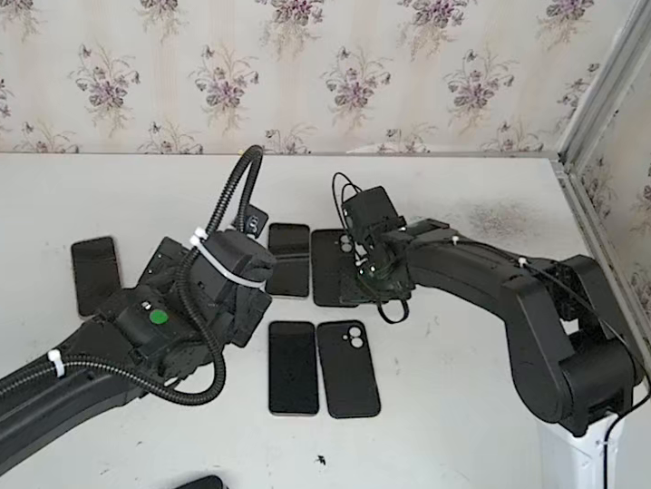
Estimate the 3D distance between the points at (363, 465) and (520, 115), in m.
0.73
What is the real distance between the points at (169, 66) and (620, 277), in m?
0.86
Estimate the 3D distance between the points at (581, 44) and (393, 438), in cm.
73.5
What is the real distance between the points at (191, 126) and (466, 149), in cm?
53.3
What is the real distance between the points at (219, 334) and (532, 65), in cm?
85.4
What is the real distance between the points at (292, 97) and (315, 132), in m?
0.09
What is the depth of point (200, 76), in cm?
118.3
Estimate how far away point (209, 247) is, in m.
0.59
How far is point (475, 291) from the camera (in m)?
0.66
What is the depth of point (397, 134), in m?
1.27
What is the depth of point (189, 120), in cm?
123.1
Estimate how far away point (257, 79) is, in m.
1.19
